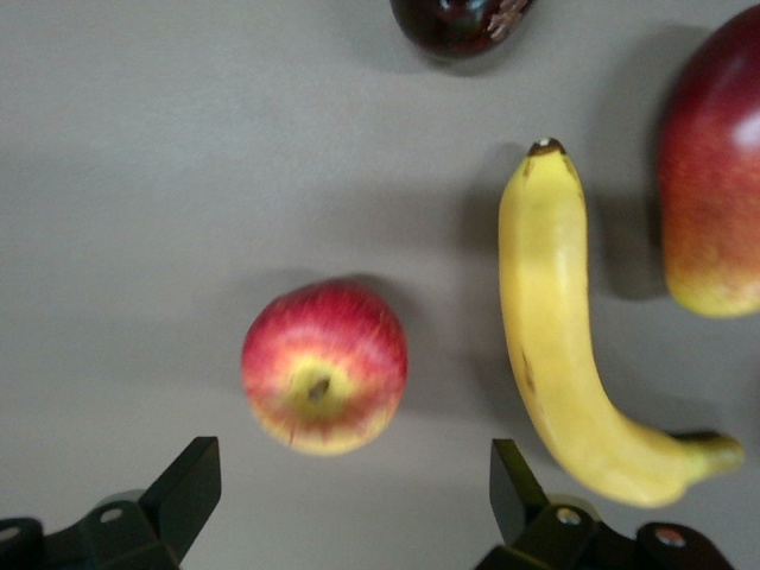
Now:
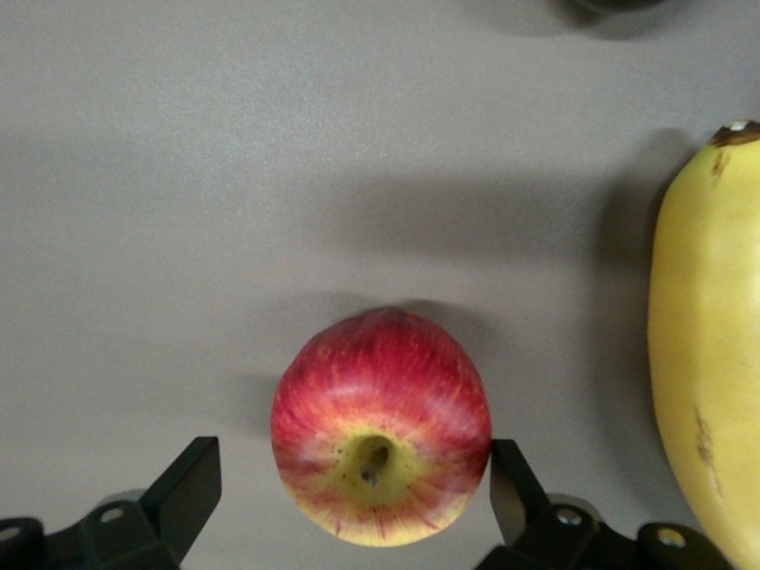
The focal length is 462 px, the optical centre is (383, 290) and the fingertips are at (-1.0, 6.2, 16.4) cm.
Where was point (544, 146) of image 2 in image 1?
[418, 155]
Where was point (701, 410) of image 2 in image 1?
[525, 350]
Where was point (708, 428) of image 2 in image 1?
[530, 364]
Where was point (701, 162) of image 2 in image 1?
[518, 167]
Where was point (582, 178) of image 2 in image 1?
[448, 180]
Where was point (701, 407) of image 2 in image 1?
[525, 348]
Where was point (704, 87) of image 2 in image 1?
[527, 112]
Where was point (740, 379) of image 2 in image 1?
[548, 326]
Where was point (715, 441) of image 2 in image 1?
[535, 374]
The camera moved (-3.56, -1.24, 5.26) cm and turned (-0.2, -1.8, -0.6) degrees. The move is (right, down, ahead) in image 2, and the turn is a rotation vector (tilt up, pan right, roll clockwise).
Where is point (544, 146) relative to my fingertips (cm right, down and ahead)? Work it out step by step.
In image 1: (418, 155)
Lens distortion: small
With the camera's turn undone = (418, 155) rotated by (0.2, 1.8, 0.6) degrees = (434, 153)
Shift in x = 434 − 544 = -110 px
Pixels from centre = 434 − 383 = 51 px
Depth = (focal length × move right − pixels from centre × move ahead) ÷ shift = (462 × (-3.56) − 51 × 5.26) ÷ (-110) = (-1644.72 − 268.26) ÷ (-110) = -1912.98 ÷ (-110) = 17.4 cm
Right of the camera = (x − centre x) × depth ÷ focal length = (544 − 383) × 17.4 ÷ 462 = 6.1 cm
Down from the camera = (y − centre y) × depth ÷ focal length = (146 − 290) × 17.4 ÷ 462 = -5.4 cm
Offset = (right, down, depth) − fingertips = (6.1, -5.4, 17.4) − (-1.0, 6.2, 16.4) = (7.1, -11.6, 1.0) cm
Between the fingers? no
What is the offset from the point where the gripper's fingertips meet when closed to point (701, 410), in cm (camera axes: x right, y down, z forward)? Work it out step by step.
In image 1: (525, 350)
Lens distortion: small
With the camera's turn undone = (525, 350) rotated by (0.2, 1.8, 0.6) degrees = (540, 351)
Shift in x = 540 − 701 = -161 px
Pixels from centre = 540 − 383 = 157 px
Depth = (focal length × move right − pixels from centre × move ahead) ÷ shift = (462 × (-3.56) − 157 × 5.26) ÷ (-161) = (-1644.72 − 825.82) ÷ (-161) = -2470.54 ÷ (-161) = 15.3 cm
Right of the camera = (x − centre x) × depth ÷ focal length = (701 − 383) × 15.3 ÷ 462 = 10.5 cm
Down from the camera = (y − centre y) × depth ÷ focal length = (410 − 290) × 15.3 ÷ 462 = 4.0 cm
Offset = (right, down, depth) − fingertips = (10.5, 4.0, 15.3) − (-1.0, 6.2, 16.4) = (11.5, -2.2, -1.1) cm
Between the fingers? no
